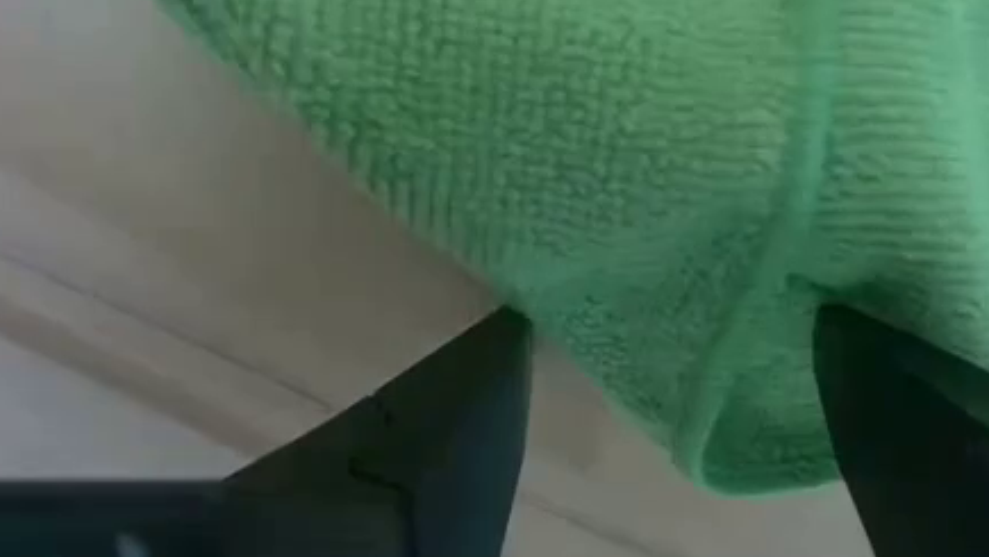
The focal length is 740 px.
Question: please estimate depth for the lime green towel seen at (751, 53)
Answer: 90mm

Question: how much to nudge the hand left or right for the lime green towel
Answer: right 7mm

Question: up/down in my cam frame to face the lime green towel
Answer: up

